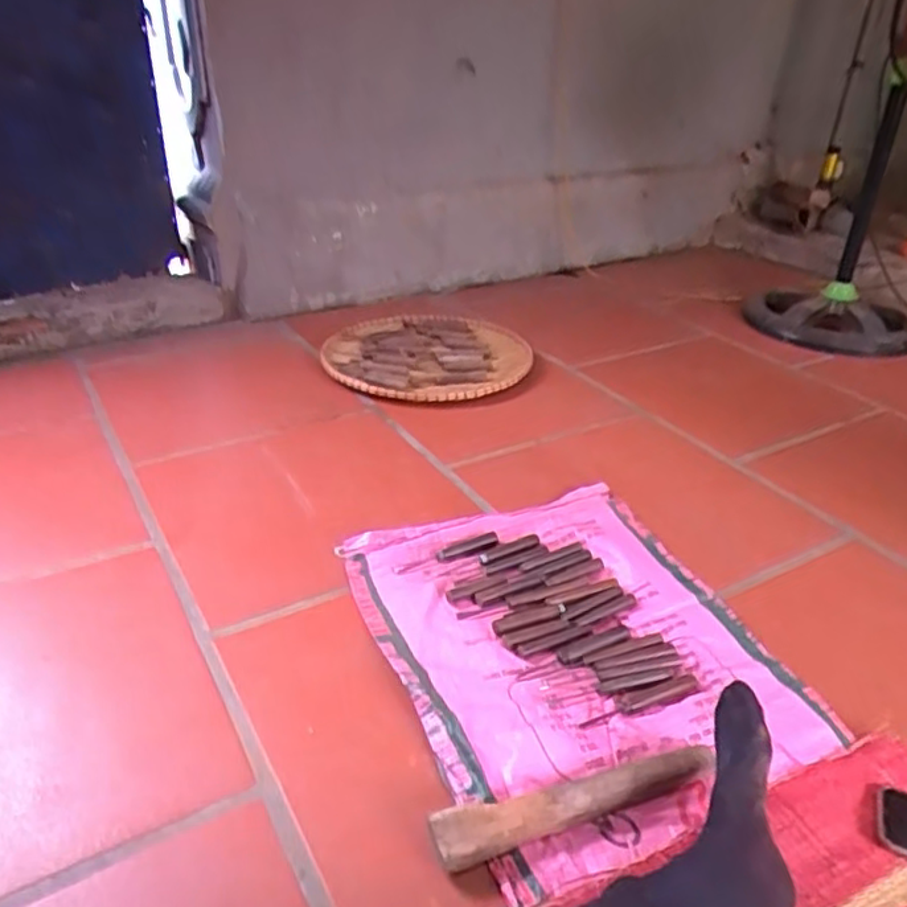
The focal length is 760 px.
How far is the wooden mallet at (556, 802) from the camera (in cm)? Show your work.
Opposite edges: (435, 846), (713, 753)
Actual size ≈ 31.2 cm
Apparent size = √((713 - 435)² + (846 - 753)²) = 293 px
Depth = focal length · actual size / apparent size = 760 · 31.2 / 293 = 80.9 cm
